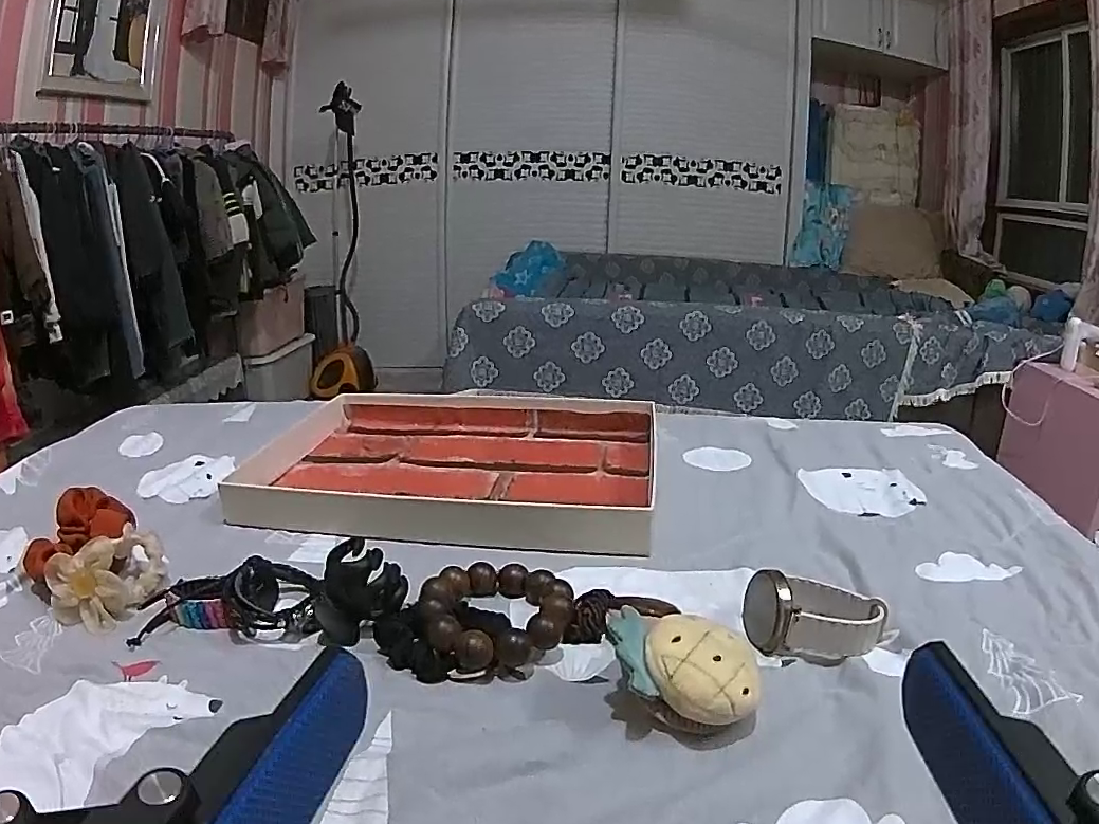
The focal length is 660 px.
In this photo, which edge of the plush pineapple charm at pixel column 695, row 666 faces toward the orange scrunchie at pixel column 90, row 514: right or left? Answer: Left
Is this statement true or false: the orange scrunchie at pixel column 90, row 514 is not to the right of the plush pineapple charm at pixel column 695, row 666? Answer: True
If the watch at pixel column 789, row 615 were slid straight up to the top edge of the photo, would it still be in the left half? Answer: No
